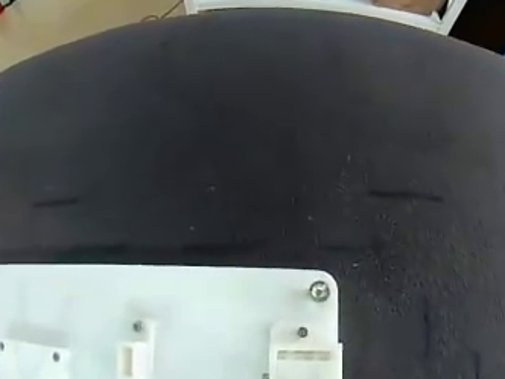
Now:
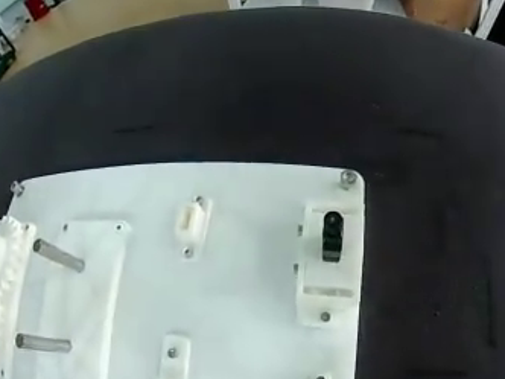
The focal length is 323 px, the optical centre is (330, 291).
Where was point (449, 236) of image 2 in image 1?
[436, 335]
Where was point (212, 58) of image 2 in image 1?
[141, 96]
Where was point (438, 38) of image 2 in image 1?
[417, 50]
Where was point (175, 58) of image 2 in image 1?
[99, 98]
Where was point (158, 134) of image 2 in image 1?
[83, 215]
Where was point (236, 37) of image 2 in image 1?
[170, 63]
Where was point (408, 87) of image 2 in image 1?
[385, 127]
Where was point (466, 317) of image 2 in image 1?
out of view
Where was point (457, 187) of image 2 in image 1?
[445, 269]
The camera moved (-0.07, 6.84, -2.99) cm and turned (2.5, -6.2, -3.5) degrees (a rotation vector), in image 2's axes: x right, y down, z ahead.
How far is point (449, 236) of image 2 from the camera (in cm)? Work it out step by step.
Same point in image 1: (436, 335)
Lens distortion: too large to triangulate
Estimated depth ≈ 18.7 cm
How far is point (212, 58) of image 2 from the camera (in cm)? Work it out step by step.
Same point in image 1: (141, 96)
Lens distortion: too large to triangulate
Estimated depth ≈ 21.1 cm
